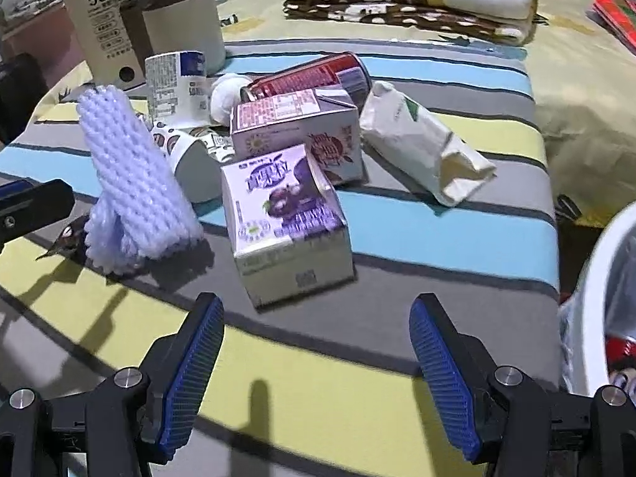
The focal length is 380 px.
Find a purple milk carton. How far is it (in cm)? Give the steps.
Pixel: (282, 223)
Edge pixels: (230, 241), (341, 208)
Size in pixels = sqrt((341 - 230)^2 + (241 - 208)^2) = 116 px
Physical size ≈ 5.0 cm
Depth = focal length * physical size / size in pixels = 380 * 5.0 / 116 = 16.4 cm
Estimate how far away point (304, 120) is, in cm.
20.2
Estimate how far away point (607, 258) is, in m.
0.154
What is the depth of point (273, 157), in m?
0.202
